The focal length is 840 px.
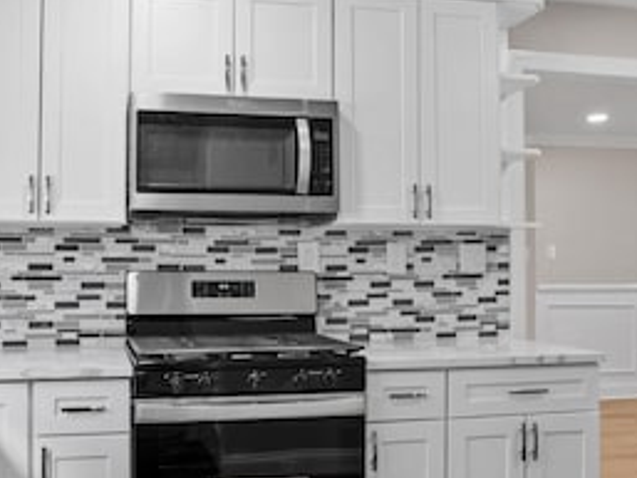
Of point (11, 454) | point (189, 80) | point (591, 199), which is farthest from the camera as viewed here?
point (591, 199)

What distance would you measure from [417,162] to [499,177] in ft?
1.19

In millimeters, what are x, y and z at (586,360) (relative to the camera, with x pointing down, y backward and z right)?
(447, -3128, 967)

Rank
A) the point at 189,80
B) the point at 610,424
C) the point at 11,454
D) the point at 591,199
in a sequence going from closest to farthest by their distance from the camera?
the point at 11,454
the point at 189,80
the point at 610,424
the point at 591,199

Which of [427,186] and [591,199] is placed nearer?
[427,186]

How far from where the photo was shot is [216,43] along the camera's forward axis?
10.1 feet

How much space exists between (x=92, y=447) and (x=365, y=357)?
3.08 feet

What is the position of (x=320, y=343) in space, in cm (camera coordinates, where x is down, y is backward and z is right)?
(37, -295, 0)

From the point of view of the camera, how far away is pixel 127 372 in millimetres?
2565

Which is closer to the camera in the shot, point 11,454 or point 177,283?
point 11,454

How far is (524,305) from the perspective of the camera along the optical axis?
12.3ft

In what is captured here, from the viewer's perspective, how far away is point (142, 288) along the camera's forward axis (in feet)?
10.2

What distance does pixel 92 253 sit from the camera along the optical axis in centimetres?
313

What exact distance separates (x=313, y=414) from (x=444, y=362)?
0.52 meters

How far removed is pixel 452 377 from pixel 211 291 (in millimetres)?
947

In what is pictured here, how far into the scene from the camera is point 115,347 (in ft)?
10.1

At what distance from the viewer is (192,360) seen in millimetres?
2586

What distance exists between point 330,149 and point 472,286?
3.26ft

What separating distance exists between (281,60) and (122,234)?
34.5 inches

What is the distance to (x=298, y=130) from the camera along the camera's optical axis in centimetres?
301

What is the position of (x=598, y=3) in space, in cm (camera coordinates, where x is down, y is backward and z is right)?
(-104, -392, 123)

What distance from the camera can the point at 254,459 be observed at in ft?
8.64
